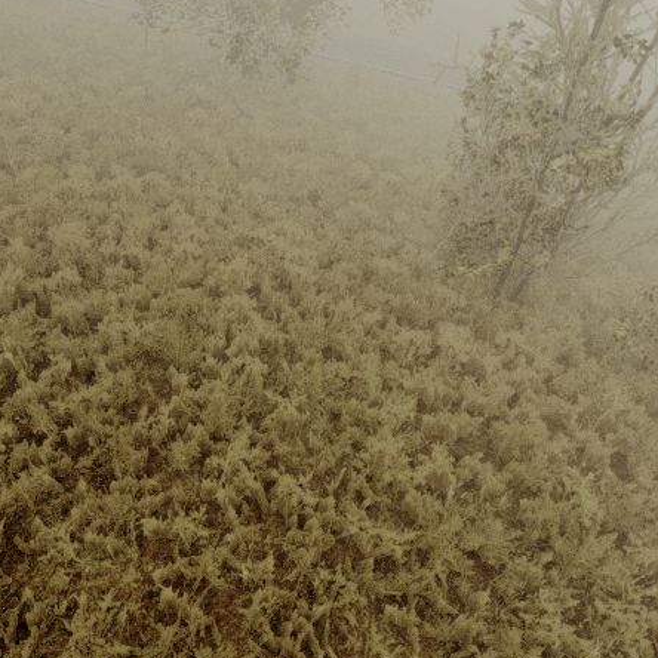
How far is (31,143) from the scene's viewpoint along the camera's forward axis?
8963 mm

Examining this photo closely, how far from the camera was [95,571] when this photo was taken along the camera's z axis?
447cm

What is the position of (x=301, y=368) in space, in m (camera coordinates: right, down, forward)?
(-0.35, 0.45, 5.93)

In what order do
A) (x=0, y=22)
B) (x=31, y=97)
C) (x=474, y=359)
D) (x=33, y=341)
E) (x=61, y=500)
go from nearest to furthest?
(x=61, y=500) < (x=33, y=341) < (x=474, y=359) < (x=31, y=97) < (x=0, y=22)

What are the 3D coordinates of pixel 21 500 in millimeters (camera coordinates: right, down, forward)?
(-2903, 1587, 4545)

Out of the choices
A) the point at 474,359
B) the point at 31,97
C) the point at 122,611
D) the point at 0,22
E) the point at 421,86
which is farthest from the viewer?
the point at 421,86

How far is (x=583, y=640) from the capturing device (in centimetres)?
444

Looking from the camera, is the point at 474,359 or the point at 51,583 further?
the point at 474,359

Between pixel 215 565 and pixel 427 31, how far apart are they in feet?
114

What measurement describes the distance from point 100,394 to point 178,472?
3.90 feet

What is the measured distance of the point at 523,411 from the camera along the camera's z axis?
6.77m

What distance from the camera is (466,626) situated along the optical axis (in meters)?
4.57

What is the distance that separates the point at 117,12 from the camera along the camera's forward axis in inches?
769

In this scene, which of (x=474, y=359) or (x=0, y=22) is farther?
(x=0, y=22)

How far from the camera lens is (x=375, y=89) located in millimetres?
17221

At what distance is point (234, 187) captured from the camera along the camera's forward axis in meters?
9.60

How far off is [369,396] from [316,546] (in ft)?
6.42

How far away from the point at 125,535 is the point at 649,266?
11.4 m

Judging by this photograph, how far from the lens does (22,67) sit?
12591 mm

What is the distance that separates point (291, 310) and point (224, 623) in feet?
13.2

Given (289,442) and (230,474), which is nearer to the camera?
(230,474)

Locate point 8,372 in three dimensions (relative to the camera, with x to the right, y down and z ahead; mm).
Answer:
(-3880, 508, 5637)

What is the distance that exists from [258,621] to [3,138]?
9630 millimetres
